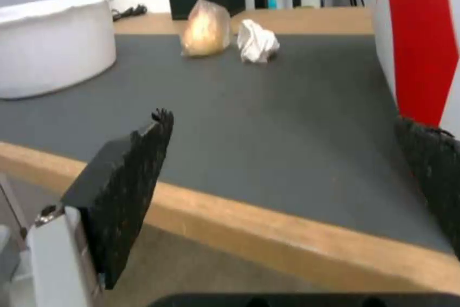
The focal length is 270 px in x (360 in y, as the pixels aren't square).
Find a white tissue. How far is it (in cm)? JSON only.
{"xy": [257, 43], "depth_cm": 41.5}
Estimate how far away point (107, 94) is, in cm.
39.9
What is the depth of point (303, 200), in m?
0.200
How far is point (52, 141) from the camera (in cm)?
30.8
